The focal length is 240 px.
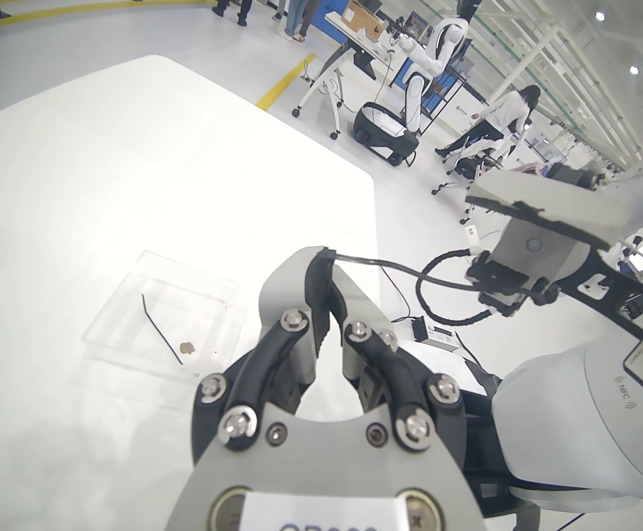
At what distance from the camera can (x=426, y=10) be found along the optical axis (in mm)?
3855

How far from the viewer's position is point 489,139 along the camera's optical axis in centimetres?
315.4

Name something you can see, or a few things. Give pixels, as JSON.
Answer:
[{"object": "clear plastic tray", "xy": [211, 291]}, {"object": "thin black zip tie", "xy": [382, 263]}]

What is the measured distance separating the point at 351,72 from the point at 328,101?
197.9cm

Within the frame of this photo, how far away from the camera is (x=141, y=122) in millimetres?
360

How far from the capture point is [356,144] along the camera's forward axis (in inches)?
96.94

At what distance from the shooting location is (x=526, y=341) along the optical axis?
6.118 ft

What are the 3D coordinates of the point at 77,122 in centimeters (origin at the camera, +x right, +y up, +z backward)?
(-34.4, 19.6, -30.0)

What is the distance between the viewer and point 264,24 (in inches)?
134.29

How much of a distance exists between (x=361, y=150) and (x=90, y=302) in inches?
102.49

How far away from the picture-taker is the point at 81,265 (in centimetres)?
22.0

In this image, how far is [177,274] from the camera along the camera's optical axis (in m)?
0.264

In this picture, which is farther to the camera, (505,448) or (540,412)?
(505,448)

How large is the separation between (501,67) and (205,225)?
6575 millimetres

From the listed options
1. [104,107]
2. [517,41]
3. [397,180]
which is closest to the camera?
[104,107]

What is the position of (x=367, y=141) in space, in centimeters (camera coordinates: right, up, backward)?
(41.2, 127.1, -243.4)

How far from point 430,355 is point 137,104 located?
945 millimetres

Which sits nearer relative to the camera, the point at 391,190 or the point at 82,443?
the point at 82,443
